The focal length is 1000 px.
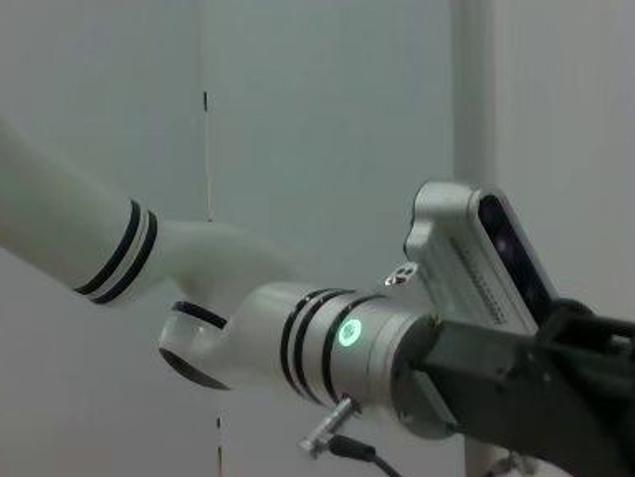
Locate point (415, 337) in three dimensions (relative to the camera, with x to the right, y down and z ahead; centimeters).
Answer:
(4.8, 4.8, 49.2)

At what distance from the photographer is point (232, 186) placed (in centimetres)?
163.8

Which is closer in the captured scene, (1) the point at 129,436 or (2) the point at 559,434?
(2) the point at 559,434

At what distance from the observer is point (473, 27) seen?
1.582 metres

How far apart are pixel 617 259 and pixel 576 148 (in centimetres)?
16.7

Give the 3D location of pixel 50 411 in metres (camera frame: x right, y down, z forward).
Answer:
(-0.436, 0.282, 1.637)

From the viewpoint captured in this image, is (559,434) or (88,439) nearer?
(559,434)

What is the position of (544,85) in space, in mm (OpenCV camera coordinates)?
(293, -198, 1300)

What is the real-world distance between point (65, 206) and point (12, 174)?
3.5 cm

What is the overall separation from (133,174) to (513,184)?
0.617m

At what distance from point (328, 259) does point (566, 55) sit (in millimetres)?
563

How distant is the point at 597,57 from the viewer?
1.126m

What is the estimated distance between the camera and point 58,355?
5.361ft

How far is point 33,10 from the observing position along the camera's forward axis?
160.3 cm

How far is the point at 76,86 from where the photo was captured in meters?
1.621

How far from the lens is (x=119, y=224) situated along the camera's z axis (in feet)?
1.864

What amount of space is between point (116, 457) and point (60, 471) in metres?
0.092

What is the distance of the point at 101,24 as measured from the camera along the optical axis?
1.617 meters

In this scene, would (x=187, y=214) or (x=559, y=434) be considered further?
(x=187, y=214)

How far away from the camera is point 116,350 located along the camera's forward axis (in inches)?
64.79

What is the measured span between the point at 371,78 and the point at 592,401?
4.022 ft
